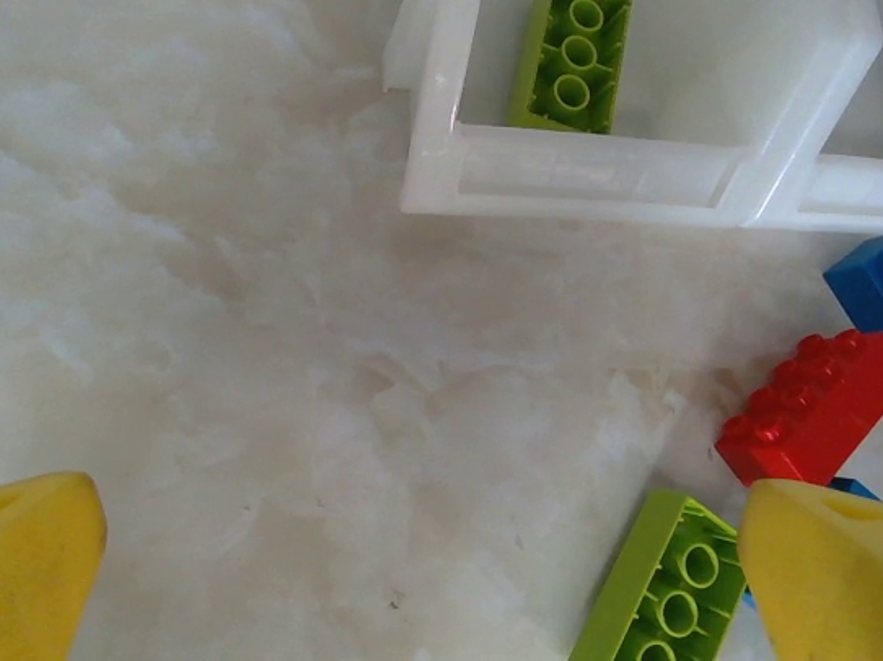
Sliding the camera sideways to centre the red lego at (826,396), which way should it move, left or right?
Right.
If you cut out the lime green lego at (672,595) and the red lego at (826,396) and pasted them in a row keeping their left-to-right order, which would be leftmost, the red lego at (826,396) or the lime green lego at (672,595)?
The lime green lego.
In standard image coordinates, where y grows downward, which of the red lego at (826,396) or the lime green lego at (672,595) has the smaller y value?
The red lego.
